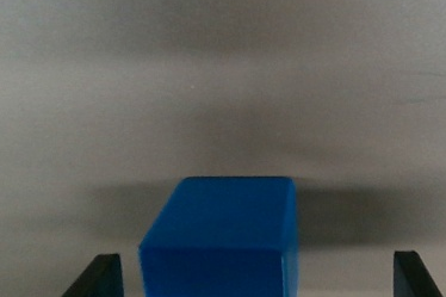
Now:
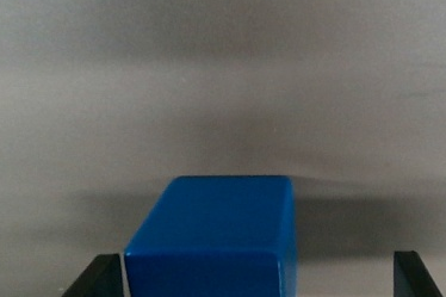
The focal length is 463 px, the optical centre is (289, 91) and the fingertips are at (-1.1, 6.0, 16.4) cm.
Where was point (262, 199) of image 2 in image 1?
[266, 199]
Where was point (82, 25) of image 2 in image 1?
[88, 24]
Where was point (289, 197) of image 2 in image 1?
[291, 196]
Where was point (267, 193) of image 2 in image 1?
[271, 194]
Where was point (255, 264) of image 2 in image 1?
[259, 260]
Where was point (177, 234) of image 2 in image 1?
[186, 227]
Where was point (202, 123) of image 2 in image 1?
[209, 121]
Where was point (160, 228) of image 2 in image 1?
[170, 221]
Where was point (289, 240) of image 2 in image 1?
[291, 236]
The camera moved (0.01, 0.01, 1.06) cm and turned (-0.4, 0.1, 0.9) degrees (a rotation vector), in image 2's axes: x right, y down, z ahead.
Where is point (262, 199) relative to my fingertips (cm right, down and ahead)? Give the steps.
Same point in image 1: (266, 199)
Lens distortion: small
Without the rotation = (266, 199) rotated by (0.4, -0.1, -0.9) degrees = (267, 196)
Shift in x = 267 − 262 = 5 px, too small to triangulate
Depth ≈ 16.3 cm
Right of the camera = (x − centre x) × depth / focal length = (262 − 289) × 16.3 / 463 = -1.0 cm
Down from the camera = (y − centre y) × depth / focal length = (199 − 91) × 16.3 / 463 = 3.8 cm
Offset = (right, down, depth) − fingertips = (-1.0, 3.8, 16.3) − (-1.1, 6.0, 16.4) = (0.1, -2.2, -0.1) cm
Would the fingertips close on that exact spot? no
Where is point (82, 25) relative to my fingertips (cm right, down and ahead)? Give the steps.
Same point in image 1: (88, 24)
Lens distortion: small
Without the rotation = (88, 24) rotated by (0.4, -0.1, -0.9) degrees = (86, 24)
Shift in x = 86 − 82 = 4 px, too small to triangulate
Depth ≈ 16.9 cm
Right of the camera = (x − centre x) × depth / focal length = (82 − 289) × 16.9 / 463 = -7.6 cm
Down from the camera = (y − centre y) × depth / focal length = (25 − 91) × 16.9 / 463 = -2.4 cm
Offset = (right, down, depth) − fingertips = (-7.6, -2.4, 16.9) − (-1.1, 6.0, 16.4) = (-6.5, -8.4, 0.5) cm
Would the fingertips close on that exact spot? no
